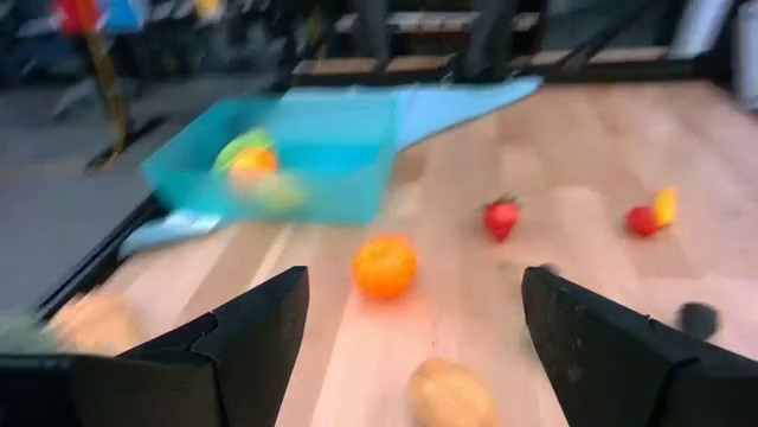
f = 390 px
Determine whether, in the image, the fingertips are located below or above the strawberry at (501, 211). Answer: below
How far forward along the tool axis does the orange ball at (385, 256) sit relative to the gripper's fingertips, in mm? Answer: approx. 173 millimetres
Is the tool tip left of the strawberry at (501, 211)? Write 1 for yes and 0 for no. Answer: 1
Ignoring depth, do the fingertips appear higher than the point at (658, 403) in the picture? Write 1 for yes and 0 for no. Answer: 1
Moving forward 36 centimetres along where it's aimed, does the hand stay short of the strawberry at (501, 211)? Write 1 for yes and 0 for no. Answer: 0
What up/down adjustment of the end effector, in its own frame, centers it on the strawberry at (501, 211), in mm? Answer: down by 58 millimetres
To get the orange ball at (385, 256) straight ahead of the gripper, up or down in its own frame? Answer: down
